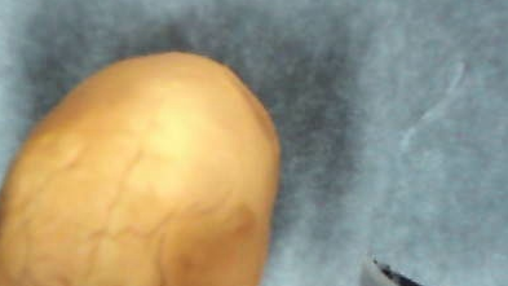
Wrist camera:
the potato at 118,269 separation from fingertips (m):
0.045
